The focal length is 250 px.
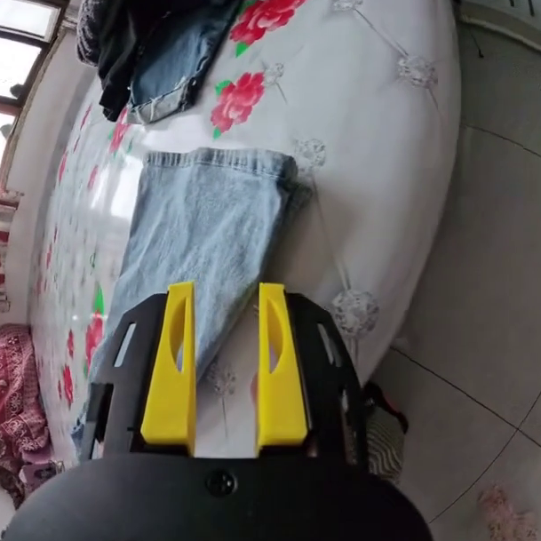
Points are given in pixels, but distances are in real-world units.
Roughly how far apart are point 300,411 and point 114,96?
62.6 centimetres

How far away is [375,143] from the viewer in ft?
0.543

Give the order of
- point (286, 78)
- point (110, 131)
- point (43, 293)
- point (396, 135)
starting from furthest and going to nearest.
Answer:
point (43, 293) → point (110, 131) → point (286, 78) → point (396, 135)

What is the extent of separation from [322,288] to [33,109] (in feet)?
7.004

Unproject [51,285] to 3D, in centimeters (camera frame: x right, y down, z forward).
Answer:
(-99.2, 5.1, 85.4)

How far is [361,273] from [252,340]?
10.2cm

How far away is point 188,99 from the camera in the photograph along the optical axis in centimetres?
29.8

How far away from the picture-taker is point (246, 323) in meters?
0.212

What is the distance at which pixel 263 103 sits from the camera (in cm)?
22.9

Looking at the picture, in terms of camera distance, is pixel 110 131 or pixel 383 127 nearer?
pixel 383 127

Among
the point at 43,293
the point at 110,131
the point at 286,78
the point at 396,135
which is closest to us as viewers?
the point at 396,135

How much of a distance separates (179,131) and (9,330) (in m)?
2.225

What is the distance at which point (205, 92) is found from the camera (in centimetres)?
29.2

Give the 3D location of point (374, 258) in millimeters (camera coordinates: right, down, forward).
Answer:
(70, -9, 164)

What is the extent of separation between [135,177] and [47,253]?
1155 mm

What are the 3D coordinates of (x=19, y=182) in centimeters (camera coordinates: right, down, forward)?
(-166.4, -67.4, 109.7)

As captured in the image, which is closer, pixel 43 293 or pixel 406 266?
pixel 406 266

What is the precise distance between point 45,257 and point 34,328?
64.4 centimetres

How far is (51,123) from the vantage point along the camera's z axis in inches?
45.25

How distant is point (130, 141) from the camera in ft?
1.410

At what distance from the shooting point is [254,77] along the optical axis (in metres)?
0.241

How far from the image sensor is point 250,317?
21.0 centimetres

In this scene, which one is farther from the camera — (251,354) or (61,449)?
(61,449)
